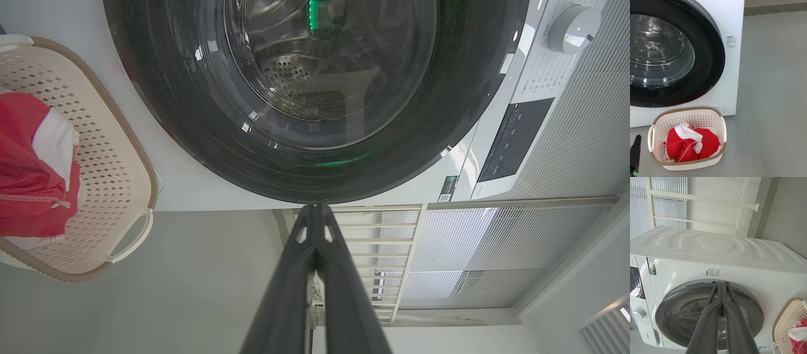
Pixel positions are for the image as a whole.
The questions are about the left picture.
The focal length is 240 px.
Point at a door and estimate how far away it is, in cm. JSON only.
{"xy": [315, 123], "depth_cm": 42.5}
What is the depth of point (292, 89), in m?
0.401
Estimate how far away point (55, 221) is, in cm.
38.1
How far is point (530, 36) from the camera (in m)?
0.306
